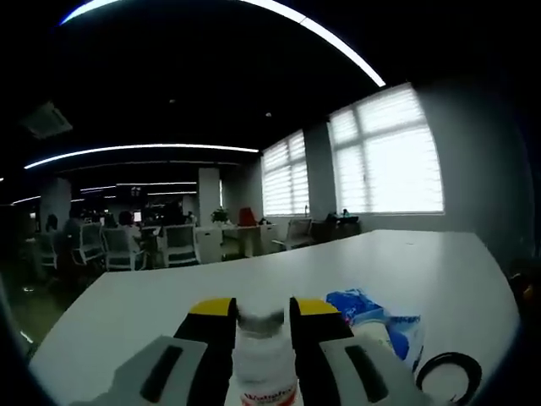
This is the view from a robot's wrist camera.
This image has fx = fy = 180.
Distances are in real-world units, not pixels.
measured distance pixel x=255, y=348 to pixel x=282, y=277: 320 millimetres.
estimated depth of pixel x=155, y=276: 555 millimetres.
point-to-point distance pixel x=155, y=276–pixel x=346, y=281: 661 millimetres.
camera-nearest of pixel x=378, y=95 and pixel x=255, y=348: Pixel x=255, y=348.
